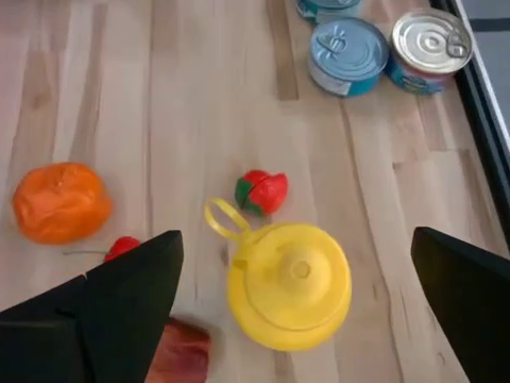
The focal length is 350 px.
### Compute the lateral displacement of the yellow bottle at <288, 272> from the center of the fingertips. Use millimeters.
5 left

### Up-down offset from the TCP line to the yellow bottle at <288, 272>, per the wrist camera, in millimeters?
23 down

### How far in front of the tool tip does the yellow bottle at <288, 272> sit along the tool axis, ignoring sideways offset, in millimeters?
21

